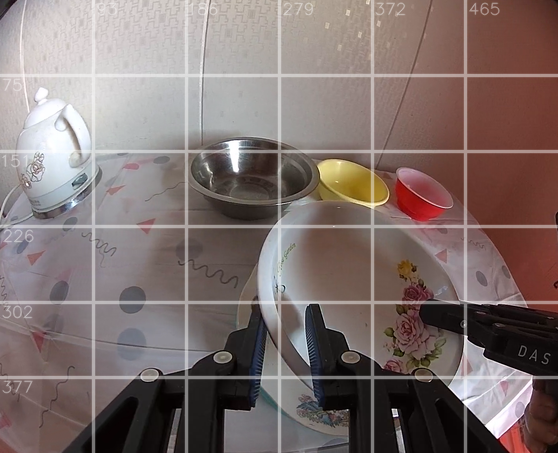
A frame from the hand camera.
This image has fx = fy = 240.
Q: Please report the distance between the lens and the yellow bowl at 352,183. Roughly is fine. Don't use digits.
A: Three hundred eighty-three millimetres.
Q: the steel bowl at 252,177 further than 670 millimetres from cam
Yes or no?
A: No.
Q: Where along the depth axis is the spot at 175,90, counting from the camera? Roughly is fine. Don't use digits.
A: Three hundred forty-one millimetres.
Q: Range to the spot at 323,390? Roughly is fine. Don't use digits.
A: Sixty-two millimetres.
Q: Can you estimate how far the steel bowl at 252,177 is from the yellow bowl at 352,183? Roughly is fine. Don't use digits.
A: One hundred sixty-three millimetres.
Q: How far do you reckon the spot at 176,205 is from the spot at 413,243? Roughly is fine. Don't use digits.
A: Two hundred eighty-three millimetres.
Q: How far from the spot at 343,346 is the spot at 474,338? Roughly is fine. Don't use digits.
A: One hundred millimetres.
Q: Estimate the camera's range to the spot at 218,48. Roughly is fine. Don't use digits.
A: Three hundred six millimetres.
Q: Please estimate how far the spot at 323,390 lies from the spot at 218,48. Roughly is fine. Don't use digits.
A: Four hundred thirty-eight millimetres.
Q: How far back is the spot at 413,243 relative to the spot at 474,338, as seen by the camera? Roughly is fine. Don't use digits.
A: Seventy-seven millimetres.
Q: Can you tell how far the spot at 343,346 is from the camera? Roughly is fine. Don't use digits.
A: Eighty-one millimetres.
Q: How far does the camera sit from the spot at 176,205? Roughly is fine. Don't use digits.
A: Three hundred three millimetres.
